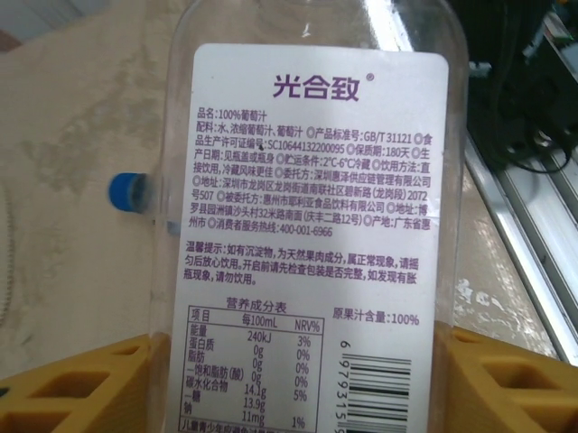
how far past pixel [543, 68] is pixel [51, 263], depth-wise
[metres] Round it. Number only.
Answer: 0.07
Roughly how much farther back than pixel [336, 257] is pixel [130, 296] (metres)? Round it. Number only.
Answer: 0.21
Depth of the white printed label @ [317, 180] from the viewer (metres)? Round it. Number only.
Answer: 0.07
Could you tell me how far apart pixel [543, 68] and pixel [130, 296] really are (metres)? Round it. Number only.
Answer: 0.35
